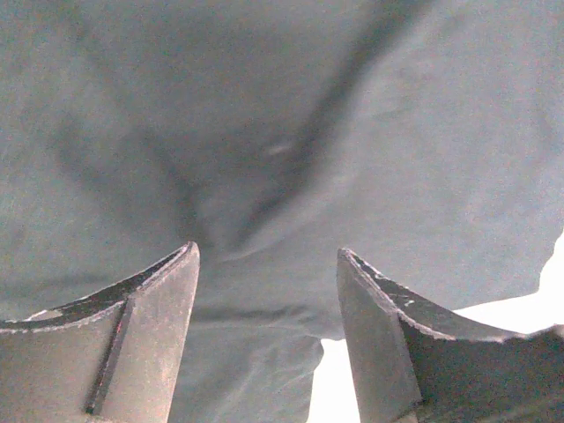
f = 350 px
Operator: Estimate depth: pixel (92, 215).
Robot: I'd estimate 18.1 cm.
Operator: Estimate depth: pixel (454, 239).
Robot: I'd estimate 35.9 cm.
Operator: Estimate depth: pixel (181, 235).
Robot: I'd estimate 21.0 cm.
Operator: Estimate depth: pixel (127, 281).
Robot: I'd estimate 10.2 cm.
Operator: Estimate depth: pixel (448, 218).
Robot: I'd estimate 33.9 cm.
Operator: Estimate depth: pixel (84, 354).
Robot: I'd estimate 6.5 cm.
